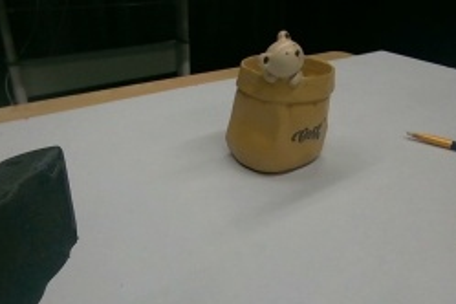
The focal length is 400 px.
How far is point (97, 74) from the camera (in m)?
1.77
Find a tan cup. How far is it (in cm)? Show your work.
Position in the image: (277, 125)
Edge pixels: (233, 107), (326, 120)
Size in pixels = sqrt((326 - 233)**2 + (120 - 107)**2) = 94 px
Real size ~ 7.5 cm
Distance = focal length * real size / size in pixels = 400 * 7.5 / 94 = 31.9 cm
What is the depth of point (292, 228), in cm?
26.2
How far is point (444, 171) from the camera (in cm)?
33.8
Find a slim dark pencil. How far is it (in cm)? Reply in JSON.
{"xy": [440, 141], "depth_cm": 37.9}
